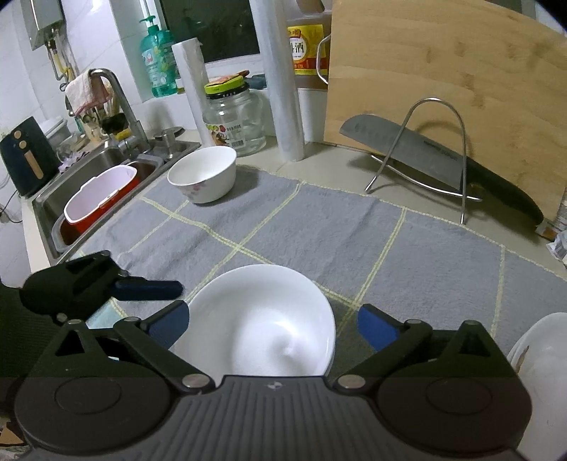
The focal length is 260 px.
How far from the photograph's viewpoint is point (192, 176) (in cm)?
41.6

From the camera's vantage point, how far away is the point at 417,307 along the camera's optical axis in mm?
221

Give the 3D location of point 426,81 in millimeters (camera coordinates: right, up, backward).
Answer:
(182, 192, -233)

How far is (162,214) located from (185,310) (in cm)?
31.4

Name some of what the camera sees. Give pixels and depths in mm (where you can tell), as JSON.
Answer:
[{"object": "wire stand", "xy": [439, 149]}, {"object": "glass jar", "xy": [234, 117]}, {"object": "sink", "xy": [89, 181]}, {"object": "bamboo cutting board", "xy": [443, 89], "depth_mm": 225}, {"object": "small flowered bowl", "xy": [204, 174]}]

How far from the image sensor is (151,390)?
49 millimetres

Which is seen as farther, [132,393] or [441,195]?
[441,195]

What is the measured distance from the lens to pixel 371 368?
0.06m

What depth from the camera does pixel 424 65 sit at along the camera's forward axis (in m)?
0.22

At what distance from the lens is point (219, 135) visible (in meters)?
0.44

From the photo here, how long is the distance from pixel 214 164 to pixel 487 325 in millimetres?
437

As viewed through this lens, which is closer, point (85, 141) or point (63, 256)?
point (63, 256)

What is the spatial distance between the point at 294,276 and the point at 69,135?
5.075 ft

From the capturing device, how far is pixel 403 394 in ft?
0.15

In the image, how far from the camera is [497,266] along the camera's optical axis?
0.22 metres

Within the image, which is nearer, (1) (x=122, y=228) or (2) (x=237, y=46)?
(1) (x=122, y=228)

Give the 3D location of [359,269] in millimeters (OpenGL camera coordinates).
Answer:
(89, -29, -264)

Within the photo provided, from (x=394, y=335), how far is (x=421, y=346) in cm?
1.8
